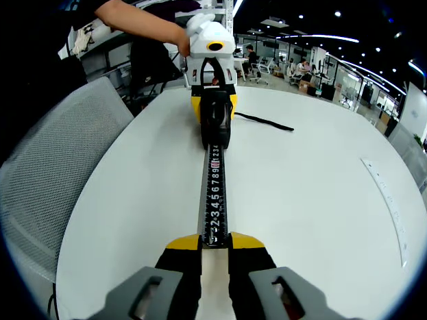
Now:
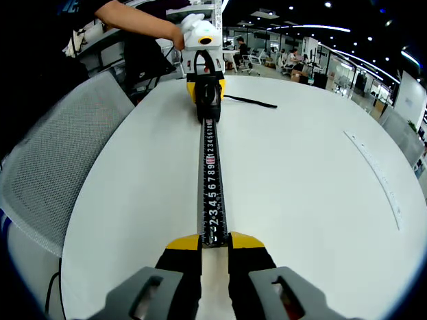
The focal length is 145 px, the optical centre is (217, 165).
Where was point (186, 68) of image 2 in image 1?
[191, 79]
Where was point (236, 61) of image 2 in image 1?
[244, 69]
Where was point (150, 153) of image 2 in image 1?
[145, 184]
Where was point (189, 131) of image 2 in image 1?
[192, 157]
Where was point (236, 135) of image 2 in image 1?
[246, 167]
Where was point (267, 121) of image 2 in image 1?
[282, 148]
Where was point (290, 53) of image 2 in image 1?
[299, 63]
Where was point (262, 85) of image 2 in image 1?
[274, 99]
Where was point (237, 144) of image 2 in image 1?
[248, 180]
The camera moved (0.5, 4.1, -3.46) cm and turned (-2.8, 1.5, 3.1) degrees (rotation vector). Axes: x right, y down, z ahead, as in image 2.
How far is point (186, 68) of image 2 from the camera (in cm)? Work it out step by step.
Same point in image 1: (191, 79)
Lens distortion: too large to triangulate
Depth ≈ 25.5 cm
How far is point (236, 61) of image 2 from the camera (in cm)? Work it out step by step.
Same point in image 1: (244, 69)
Lens distortion: too large to triangulate
Depth ≈ 366.3 cm
